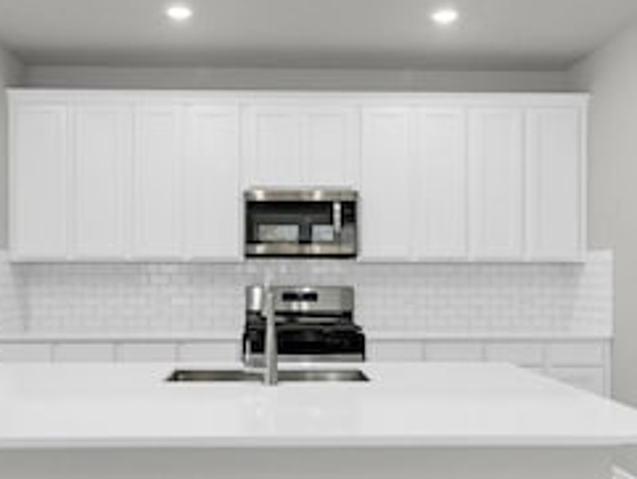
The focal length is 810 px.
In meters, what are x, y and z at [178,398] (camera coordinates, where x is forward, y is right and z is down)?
(2.39, -0.43, 0.48)

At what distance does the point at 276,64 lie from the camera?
5.67 meters

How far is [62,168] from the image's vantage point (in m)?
5.27

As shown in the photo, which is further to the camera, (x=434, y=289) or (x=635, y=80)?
(x=434, y=289)

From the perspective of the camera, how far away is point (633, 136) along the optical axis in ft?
16.1

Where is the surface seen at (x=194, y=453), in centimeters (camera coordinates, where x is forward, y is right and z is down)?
(220, -35, 60)

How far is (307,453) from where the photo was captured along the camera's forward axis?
7.28 feet

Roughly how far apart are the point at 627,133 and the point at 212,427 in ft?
12.7

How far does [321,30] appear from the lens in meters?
4.90

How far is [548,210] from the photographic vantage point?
5549 millimetres

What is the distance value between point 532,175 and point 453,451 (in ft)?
11.8

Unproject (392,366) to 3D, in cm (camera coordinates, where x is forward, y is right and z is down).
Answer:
(325, 29, 52)

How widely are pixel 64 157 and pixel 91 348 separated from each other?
1281mm

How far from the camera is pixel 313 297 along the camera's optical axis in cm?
522

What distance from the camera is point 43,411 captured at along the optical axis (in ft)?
6.95

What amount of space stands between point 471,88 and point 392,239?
1300mm

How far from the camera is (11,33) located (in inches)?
193

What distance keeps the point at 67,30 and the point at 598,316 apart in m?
3.83

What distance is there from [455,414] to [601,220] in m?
3.57
